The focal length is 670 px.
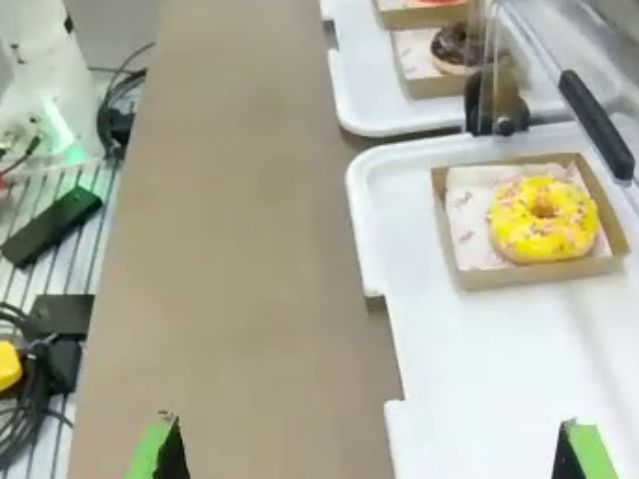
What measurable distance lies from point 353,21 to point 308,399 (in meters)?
0.573

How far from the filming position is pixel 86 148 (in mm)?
992

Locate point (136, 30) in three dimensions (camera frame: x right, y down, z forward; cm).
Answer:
(-79.8, -90.9, 277.8)

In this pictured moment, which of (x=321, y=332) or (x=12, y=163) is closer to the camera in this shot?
(x=321, y=332)

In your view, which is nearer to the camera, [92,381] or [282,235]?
[92,381]

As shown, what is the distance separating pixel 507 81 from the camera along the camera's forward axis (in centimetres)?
60.1

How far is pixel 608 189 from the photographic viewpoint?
578mm

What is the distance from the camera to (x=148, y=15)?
2.882 m

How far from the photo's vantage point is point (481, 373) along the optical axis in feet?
1.538

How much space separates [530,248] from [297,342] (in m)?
0.197

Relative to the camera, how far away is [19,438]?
0.645m

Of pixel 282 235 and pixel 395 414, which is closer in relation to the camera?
pixel 395 414

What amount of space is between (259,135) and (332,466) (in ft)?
1.308

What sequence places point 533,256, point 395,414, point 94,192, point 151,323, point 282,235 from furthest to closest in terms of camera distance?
1. point 94,192
2. point 282,235
3. point 151,323
4. point 533,256
5. point 395,414

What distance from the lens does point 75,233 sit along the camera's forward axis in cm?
89.2

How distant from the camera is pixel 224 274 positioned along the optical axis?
583 millimetres

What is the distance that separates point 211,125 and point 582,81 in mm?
470

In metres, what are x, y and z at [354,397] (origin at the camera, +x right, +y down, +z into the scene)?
(0.025, 0.114, 0.477)

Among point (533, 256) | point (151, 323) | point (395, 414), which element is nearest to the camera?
point (395, 414)

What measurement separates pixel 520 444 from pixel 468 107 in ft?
1.113

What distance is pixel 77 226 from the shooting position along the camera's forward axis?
0.895 metres

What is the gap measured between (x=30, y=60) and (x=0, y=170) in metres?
0.173

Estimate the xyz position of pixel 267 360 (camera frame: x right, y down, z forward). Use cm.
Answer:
(-4.0, 9.3, 51.2)
